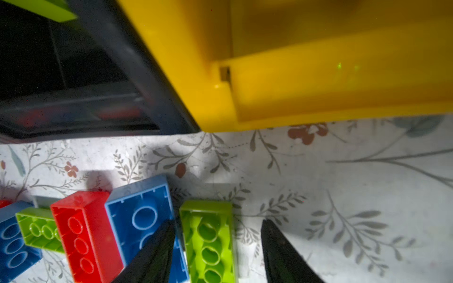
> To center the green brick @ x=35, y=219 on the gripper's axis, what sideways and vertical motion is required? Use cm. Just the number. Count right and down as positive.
[-17.1, 4.0]
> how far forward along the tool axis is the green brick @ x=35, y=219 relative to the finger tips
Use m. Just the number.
0.035
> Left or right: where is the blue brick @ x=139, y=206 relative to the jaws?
left
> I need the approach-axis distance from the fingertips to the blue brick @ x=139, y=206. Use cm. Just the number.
0.6
